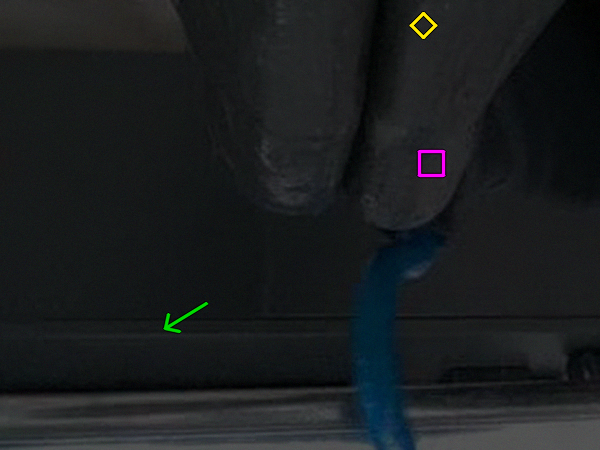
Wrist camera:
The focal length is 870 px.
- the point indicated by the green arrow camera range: 85cm
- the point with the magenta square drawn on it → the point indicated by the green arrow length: 80cm
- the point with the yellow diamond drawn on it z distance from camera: 6cm
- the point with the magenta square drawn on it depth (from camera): 8cm
